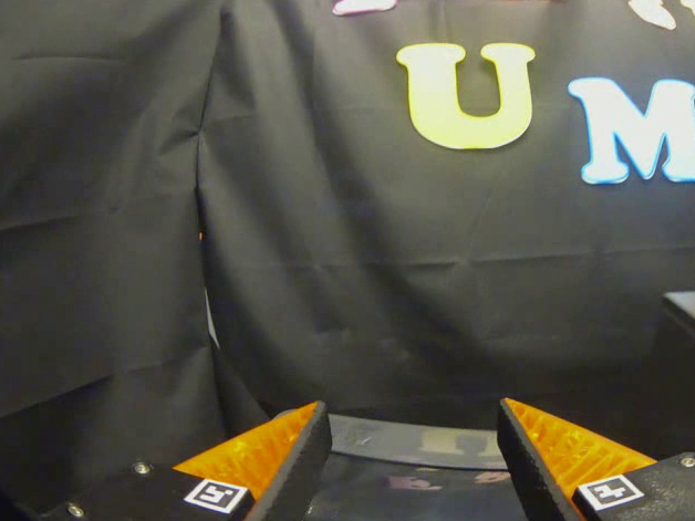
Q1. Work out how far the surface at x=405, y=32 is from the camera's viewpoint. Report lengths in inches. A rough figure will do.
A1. 29

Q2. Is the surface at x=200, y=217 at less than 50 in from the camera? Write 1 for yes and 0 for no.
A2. 1

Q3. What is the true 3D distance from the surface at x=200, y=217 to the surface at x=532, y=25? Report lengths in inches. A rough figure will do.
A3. 38

